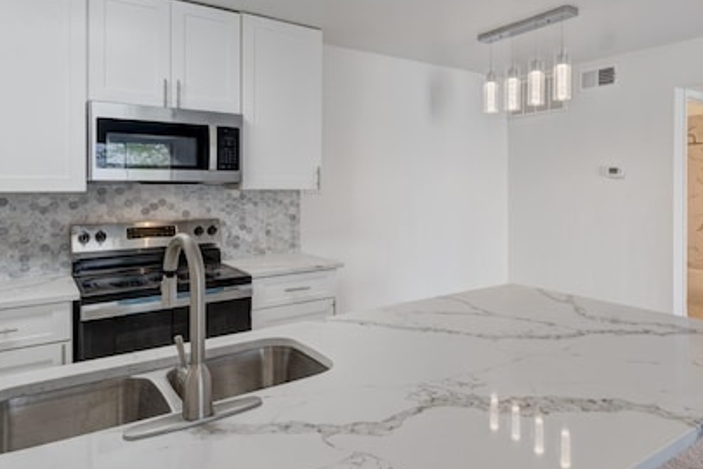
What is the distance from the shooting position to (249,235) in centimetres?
343

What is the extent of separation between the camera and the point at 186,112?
9.10 ft

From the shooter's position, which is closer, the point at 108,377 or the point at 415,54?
the point at 108,377

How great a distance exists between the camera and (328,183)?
3.70m

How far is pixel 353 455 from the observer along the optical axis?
90 centimetres

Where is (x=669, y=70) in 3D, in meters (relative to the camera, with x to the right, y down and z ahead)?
(2.16, -1.11, 3.26)

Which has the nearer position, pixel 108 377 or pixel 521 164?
pixel 108 377

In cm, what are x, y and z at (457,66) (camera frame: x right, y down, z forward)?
(87, -137, 413)

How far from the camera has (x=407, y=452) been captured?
901 millimetres

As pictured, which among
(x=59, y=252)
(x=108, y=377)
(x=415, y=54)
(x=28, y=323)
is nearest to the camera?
(x=108, y=377)

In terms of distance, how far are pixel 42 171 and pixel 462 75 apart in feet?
10.0

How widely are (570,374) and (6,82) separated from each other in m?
2.55

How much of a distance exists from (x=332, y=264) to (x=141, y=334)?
1.05 m

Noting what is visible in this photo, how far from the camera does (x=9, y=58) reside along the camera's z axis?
2.44 meters

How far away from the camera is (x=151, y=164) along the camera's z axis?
2.74m

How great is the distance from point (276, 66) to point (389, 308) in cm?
181

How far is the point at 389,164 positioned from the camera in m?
3.95

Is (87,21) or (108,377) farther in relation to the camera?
(87,21)

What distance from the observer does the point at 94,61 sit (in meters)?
2.60

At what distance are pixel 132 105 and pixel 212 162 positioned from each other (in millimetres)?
455

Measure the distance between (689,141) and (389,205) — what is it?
351 centimetres

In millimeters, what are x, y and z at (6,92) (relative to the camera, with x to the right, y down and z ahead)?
(-1476, -622, 2450)

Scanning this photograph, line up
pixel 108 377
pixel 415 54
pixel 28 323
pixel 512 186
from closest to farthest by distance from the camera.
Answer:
pixel 108 377 < pixel 28 323 < pixel 415 54 < pixel 512 186
